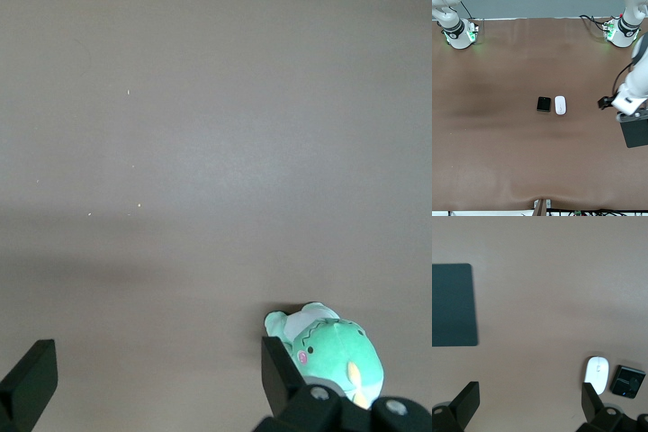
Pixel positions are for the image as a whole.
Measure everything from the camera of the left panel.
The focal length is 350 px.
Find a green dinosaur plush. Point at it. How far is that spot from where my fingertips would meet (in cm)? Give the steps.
Where the fingertips would meet: at (159, 344), depth ~ 16.4 cm
Green dinosaur plush: at (333, 352), depth ~ 41.1 cm
Forward = object depth - fingertip depth = 41.1 - 16.4 = 24.7 cm
Right of the fingertips ~ 19.1 cm
Down from the fingertips ~ 10.1 cm
Distance = sqrt(forward**2 + right**2 + down**2) = sqrt(24.7**2 + 19.1**2 + 10.1**2) = 32.8 cm
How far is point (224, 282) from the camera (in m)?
0.578
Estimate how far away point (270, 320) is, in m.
0.565
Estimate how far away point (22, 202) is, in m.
0.558
